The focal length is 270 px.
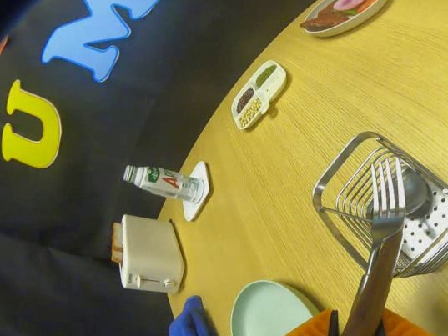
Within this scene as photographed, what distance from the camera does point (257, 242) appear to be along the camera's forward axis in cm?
43.8

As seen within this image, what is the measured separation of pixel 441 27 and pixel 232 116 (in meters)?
0.574

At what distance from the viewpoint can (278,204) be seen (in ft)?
1.366

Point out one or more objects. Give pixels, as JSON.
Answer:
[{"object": "single wire cutlery holder", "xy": [445, 224]}]

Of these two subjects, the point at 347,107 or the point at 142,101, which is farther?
the point at 142,101

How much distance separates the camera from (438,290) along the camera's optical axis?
0.155 meters

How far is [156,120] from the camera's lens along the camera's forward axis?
902 millimetres

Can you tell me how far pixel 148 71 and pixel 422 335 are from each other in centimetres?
91.1

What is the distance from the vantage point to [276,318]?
1.069 ft

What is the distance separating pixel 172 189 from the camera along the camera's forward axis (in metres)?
0.704

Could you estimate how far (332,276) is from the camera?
272mm

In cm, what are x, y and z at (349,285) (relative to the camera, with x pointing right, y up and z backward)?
(12.6, -14.6, -24.5)

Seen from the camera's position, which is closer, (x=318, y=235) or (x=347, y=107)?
(x=318, y=235)

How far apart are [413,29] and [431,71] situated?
12.2 centimetres

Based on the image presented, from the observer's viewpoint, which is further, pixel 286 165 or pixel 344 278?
pixel 286 165

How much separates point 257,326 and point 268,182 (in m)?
0.271

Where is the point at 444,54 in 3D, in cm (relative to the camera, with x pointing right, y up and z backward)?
(23.8, 17.8, -22.9)

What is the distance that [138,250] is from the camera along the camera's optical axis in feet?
2.261
